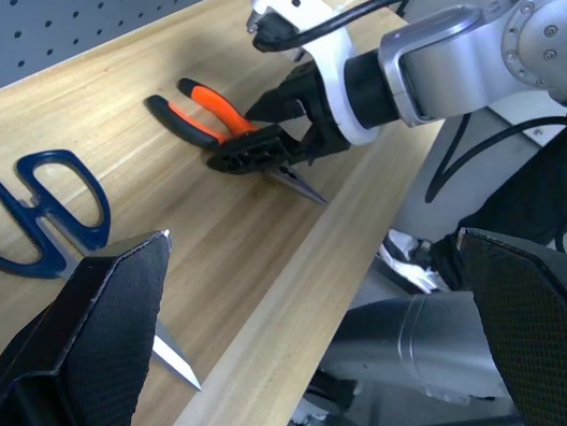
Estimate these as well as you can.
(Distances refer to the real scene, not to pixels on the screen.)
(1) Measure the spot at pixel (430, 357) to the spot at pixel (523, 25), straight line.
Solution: Approximately 29.0 cm.
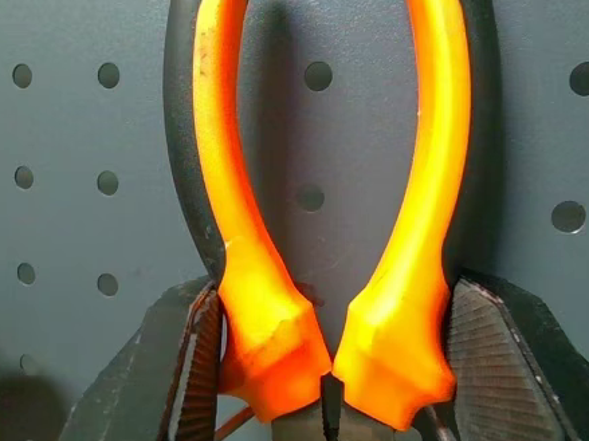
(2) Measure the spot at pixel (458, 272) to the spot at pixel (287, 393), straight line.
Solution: Approximately 3.5 cm.
